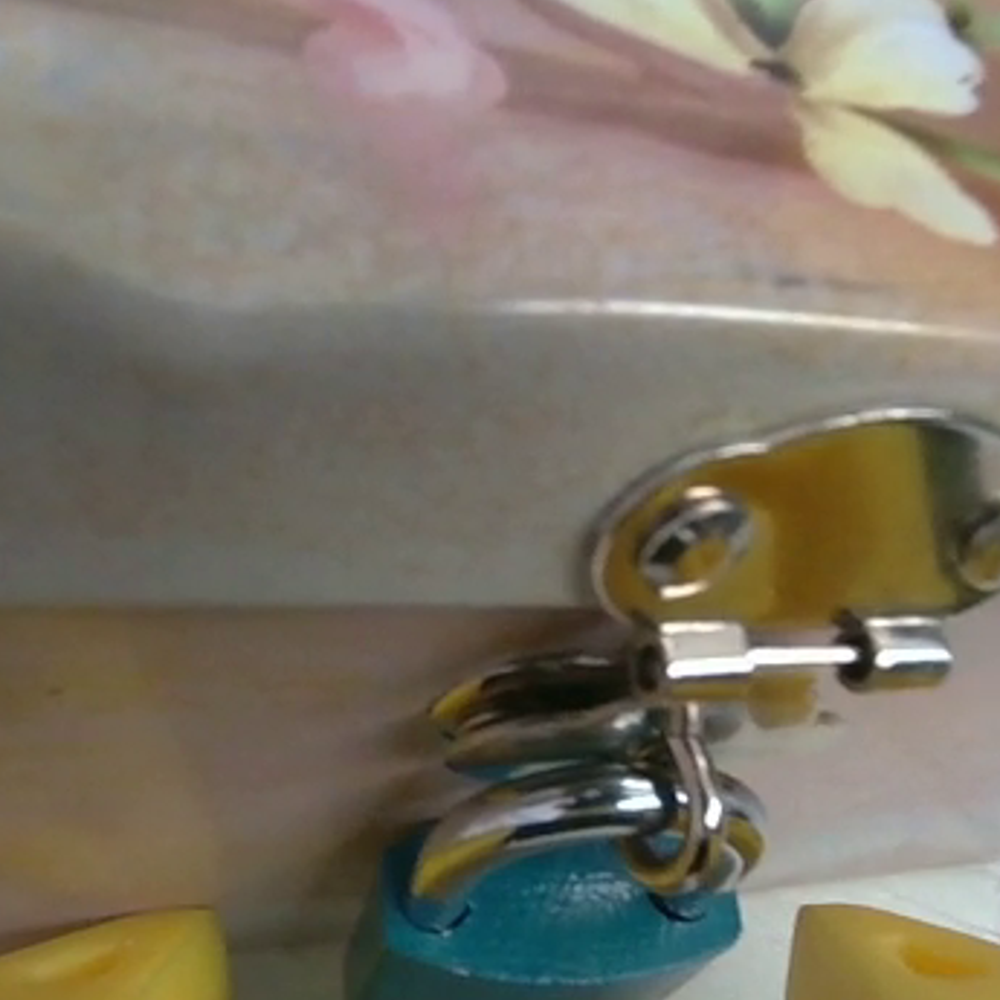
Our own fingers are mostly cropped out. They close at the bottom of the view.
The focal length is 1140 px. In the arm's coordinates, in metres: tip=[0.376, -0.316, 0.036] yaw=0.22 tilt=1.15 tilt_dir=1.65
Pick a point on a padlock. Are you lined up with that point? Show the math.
Padlock: at (546, 952)
Where the gripper would land if lowered straight down: (509, 967)
Gap right in the image ≈ 0.000 m
Gap up in the image ≈ -0.002 m
Image right, in the arm's axes = (cos(yaw), sin(yaw)) = (cos(0.22), sin(0.22)) = (0.976, 0.218)
Image up, in the arm's axes = (-sin(yaw), cos(yaw)) = (-0.218, 0.976)
Move = gap right × image right + gap up × image up = 0.000 × (0.976, 0.218) + (-0.002) × (-0.218, 0.976) = (0.000, -0.002) m
Target = tip + move = (0.376, -0.316) + (0.000, -0.002) = (0.376, -0.318) m
Length of the move = √(0.000² + (-0.002)²) = 0.002 m
Lined up (within 0.02 m)? 0.002 < 0.02, so yes
